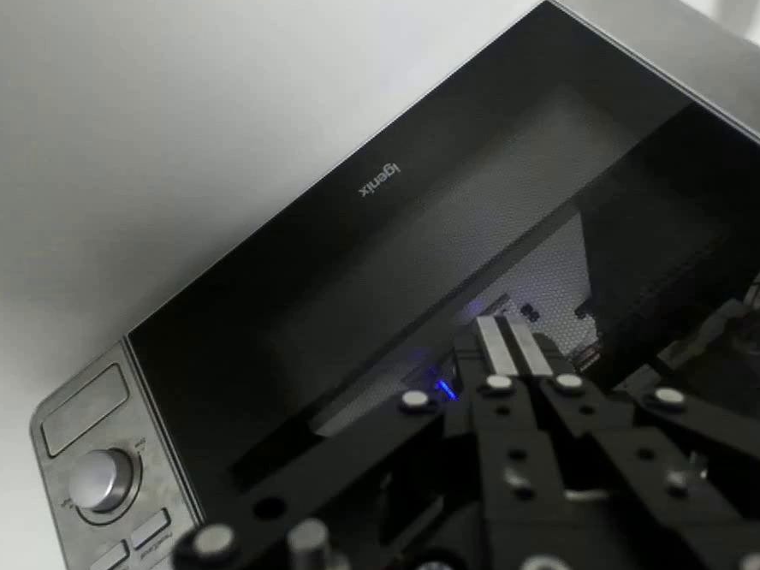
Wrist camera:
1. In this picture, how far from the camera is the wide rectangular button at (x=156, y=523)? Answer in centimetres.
29.6 centimetres
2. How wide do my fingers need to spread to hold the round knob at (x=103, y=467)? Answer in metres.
0.032 metres
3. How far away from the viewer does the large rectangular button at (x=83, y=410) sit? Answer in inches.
13.4 inches
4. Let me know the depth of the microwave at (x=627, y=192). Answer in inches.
11.2 inches
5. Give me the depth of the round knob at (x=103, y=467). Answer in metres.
0.307 metres
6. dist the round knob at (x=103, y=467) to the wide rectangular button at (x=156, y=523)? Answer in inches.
1.6 inches
